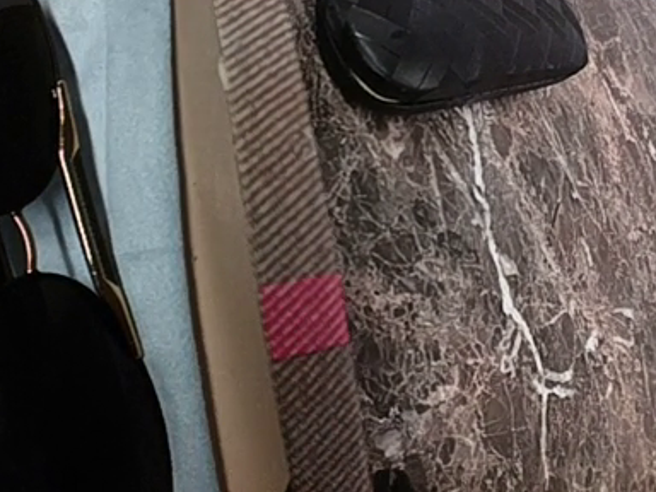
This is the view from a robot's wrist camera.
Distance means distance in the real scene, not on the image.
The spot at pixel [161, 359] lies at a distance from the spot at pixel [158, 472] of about 23mm.
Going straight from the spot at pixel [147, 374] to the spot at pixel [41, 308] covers 24mm.
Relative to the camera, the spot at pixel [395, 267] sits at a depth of 212mm.
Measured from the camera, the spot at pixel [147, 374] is 110mm away.
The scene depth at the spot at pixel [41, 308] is 98mm.
